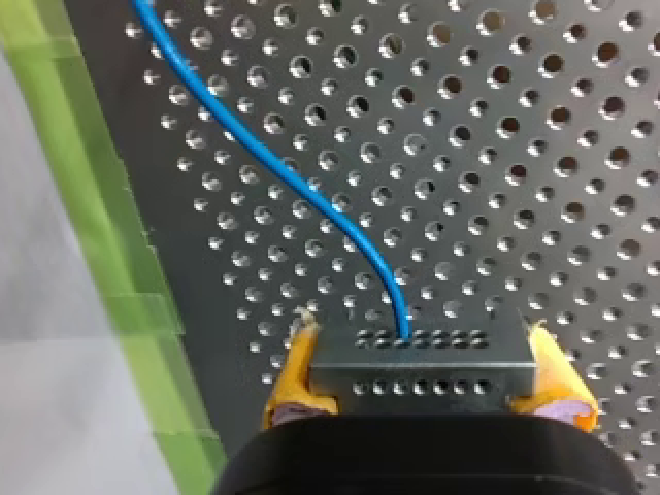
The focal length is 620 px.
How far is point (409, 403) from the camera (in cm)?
11.3
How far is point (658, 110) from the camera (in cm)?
23.8
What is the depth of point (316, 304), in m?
0.312
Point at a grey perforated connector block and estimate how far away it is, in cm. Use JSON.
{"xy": [458, 370], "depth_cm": 11.1}
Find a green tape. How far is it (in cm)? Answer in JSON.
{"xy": [34, 25], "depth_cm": 27.7}
